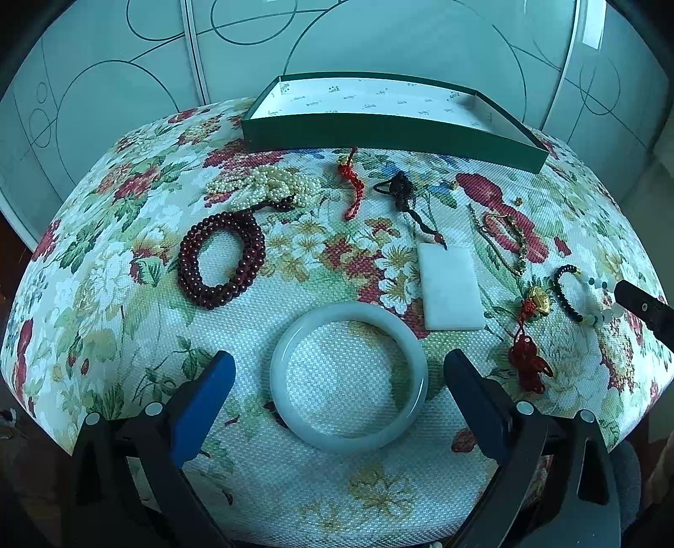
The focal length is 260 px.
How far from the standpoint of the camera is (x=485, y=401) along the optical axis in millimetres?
71

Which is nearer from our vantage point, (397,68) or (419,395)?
(419,395)

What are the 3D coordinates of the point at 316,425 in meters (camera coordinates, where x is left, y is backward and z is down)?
(0.010, -0.100, 0.062)

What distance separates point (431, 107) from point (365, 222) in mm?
283

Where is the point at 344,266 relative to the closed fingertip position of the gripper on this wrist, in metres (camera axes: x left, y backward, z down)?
(-0.003, -0.014, -0.043)

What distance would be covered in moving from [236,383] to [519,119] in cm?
65.0

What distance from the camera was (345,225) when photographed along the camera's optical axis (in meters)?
0.163

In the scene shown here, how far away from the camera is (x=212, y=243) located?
0.155 metres

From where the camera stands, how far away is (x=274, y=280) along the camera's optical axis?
0.141 m

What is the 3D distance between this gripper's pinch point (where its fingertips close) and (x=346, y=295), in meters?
0.028

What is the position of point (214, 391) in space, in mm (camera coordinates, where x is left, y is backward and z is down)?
(50, -88, 44)

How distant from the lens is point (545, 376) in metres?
0.107

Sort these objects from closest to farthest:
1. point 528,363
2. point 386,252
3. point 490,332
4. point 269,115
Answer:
1. point 528,363
2. point 490,332
3. point 386,252
4. point 269,115

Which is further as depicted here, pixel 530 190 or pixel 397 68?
pixel 397 68

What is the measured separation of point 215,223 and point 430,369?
6.03 inches

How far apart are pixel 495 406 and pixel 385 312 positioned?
0.069 m

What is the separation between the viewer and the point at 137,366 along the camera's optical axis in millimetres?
109

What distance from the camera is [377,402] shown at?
0.106 meters

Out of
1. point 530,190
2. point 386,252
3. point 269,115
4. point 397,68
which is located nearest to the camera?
point 386,252

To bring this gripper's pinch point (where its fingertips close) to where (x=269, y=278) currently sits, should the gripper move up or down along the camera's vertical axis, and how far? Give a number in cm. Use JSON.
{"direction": "up", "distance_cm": 3.7}

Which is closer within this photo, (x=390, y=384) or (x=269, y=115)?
(x=390, y=384)

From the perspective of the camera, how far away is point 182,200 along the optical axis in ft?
0.599

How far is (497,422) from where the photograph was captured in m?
0.061

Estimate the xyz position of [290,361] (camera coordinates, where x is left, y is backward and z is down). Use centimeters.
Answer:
(2.3, -11.6, 3.7)

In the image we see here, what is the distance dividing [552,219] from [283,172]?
24.7 cm

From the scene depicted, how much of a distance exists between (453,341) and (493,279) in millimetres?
54

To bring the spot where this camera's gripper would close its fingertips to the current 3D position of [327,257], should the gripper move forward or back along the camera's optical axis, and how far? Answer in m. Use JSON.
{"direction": "forward", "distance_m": 0.018}
